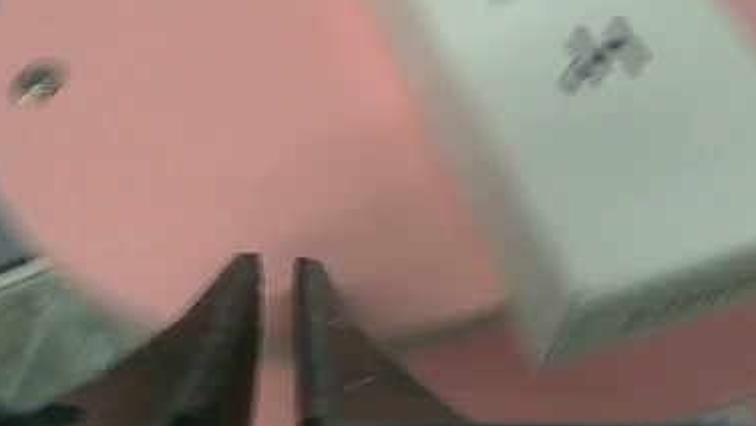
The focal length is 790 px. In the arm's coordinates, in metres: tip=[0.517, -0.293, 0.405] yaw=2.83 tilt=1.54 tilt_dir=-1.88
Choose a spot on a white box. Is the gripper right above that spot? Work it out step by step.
White box: pixel (654, 181)
Going straight down, the gripper lands at: (282, 302)
Error right in the picture: about 0.066 m
Error up in the picture: about 0.007 m
Picture right, in the arm's axes = (cos(yaw), sin(yaw)) = (cos(2.83), sin(2.83)) = (-0.952, 0.307)
Picture up, in the arm's axes = (-sin(yaw), cos(yaw)) = (-0.307, -0.952)
Move = error right * picture right + error up * picture up = 0.066 * (-0.952, 0.307) + 0.007 * (-0.307, -0.952) = (-0.065, 0.014) m
New position = tip + move = (0.517, -0.293) + (-0.065, 0.014) = (0.452, -0.279) m
Length of the move = sqrt((-0.065)^2 + 0.014^2) = 0.066 m
Lined up (within 0.02 m)? 0.066 >= 0.02, so no
